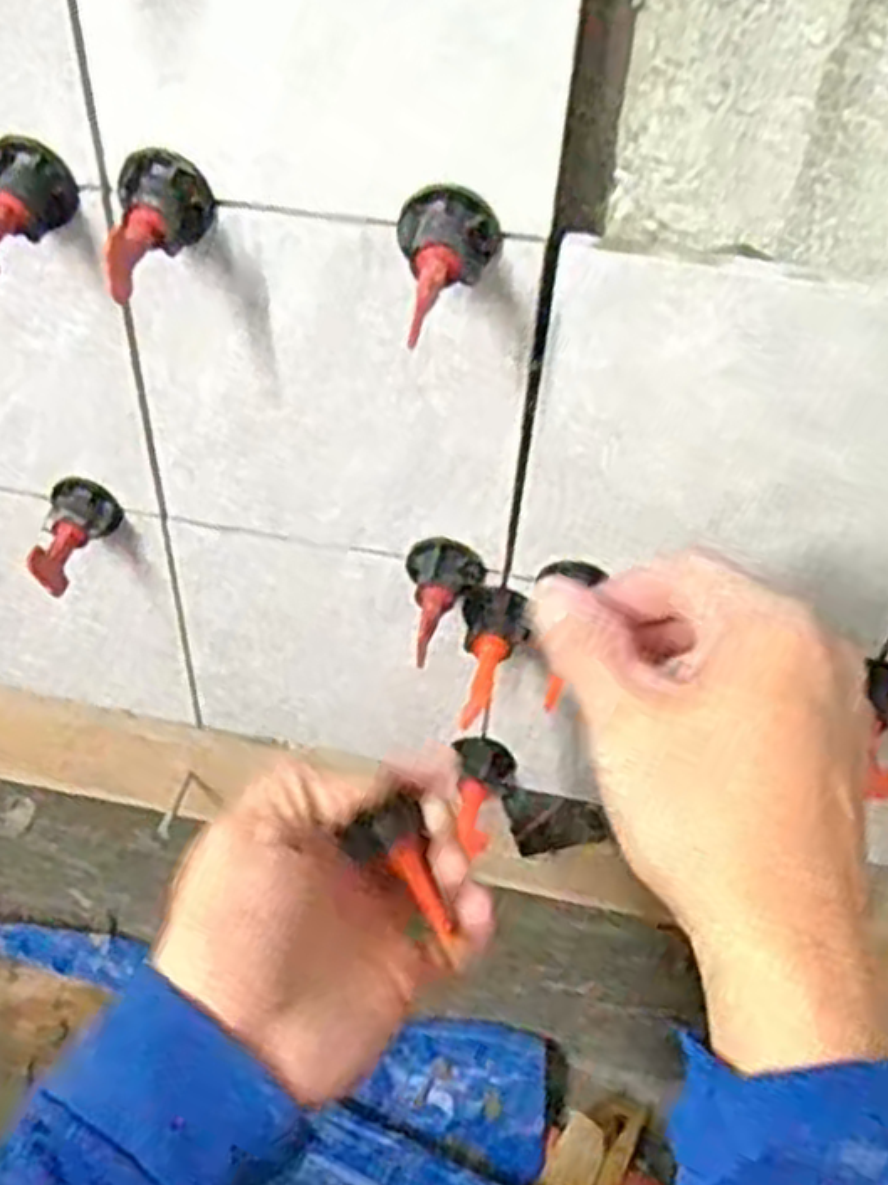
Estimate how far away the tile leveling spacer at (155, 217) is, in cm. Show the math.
Edge pixels: (129, 156), (128, 302)
Actual size ≈ 4.7 cm
Apparent size = √((129 − 128)² + (302 − 156)²) = 146 px
Focal length ≈ 1180 px
Distance = focal length × actual size / apparent size = 1180 × 4.7 / 146 = 38.0 cm
